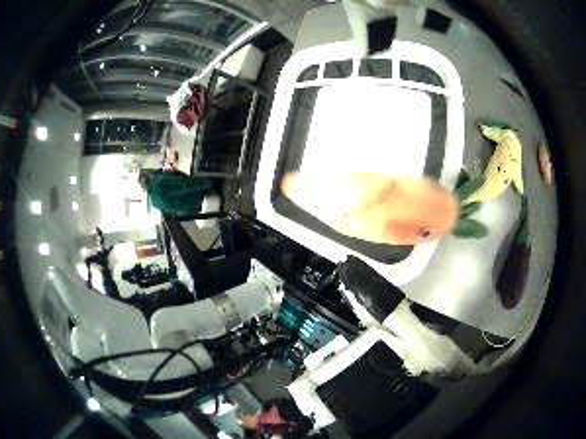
When point (340,100) and point (251,108) are compared by camera distance, the farther is point (251,108).
Point (247,108) has a depth from the camera of 1432 millimeters.
Point (332,242) lies at roughly 241 millimeters from the camera.
Relative to the camera, point (181,134) sits at a depth of 1265 millimeters.
The camera sees point (214,173) at a depth of 1183 millimeters.
The z-distance from the camera to point (238,193) is 1660 millimeters.
